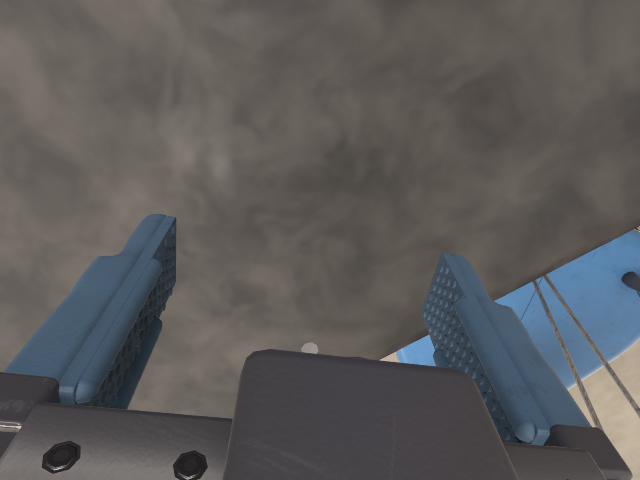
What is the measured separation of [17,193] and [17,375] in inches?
7.80

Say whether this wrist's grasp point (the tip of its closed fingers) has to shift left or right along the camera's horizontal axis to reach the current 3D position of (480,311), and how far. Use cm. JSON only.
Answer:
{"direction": "right", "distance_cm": 5.3}

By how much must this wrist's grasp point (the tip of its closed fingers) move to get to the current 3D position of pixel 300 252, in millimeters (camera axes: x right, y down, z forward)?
(-7, -3, 98)

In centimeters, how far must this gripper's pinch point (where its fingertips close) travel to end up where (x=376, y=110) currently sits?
10.2

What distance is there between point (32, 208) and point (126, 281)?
172mm

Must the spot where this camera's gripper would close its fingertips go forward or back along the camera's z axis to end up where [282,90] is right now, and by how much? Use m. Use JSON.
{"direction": "forward", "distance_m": 0.054}

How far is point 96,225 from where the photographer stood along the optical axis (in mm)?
245

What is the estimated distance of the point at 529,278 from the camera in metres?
0.270

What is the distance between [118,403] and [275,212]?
5.95 inches

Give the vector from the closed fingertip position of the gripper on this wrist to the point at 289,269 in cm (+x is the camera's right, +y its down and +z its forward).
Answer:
(-1.4, 0.8, 10.4)

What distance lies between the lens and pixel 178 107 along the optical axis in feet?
0.704

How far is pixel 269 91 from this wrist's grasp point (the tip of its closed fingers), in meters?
0.102

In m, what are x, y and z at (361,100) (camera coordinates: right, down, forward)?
(0.021, -0.071, 0.215)

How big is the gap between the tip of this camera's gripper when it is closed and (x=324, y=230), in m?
0.093

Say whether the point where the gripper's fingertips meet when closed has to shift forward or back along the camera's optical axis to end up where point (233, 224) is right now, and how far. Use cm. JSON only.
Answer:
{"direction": "forward", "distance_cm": 8.9}

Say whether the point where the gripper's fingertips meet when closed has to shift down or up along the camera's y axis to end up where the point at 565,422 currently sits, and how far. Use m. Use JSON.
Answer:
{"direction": "down", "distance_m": 0.030}

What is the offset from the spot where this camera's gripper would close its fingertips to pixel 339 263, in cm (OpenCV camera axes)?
(1.7, 0.4, 10.2)

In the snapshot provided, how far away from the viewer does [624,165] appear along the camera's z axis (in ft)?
0.766

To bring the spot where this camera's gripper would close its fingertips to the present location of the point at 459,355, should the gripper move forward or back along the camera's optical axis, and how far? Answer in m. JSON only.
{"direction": "back", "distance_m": 0.026}

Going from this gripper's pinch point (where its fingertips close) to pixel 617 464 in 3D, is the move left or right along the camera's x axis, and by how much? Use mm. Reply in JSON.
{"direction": "right", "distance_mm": 64}
